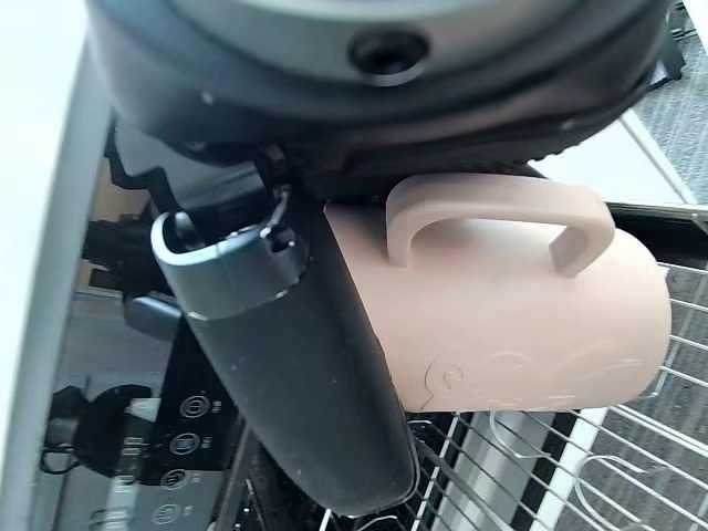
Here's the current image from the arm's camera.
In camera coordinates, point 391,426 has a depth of 7.4 centimeters.
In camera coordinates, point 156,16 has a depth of 3.8 centimeters.
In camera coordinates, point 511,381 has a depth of 10.2 centimeters.
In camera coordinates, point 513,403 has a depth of 10.5 centimeters.
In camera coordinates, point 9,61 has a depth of 9.6 centimeters.
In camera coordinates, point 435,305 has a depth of 9.3 centimeters.
